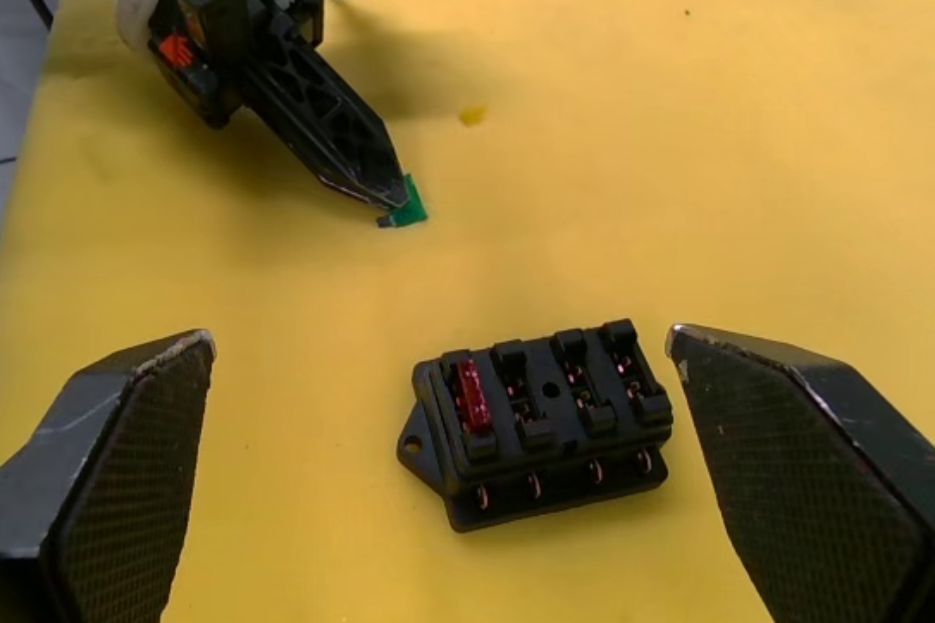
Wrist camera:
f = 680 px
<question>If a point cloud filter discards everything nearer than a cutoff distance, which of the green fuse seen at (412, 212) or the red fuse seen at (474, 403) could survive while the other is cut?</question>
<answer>the green fuse</answer>
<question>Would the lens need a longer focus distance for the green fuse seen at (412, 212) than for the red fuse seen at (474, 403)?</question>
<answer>yes</answer>
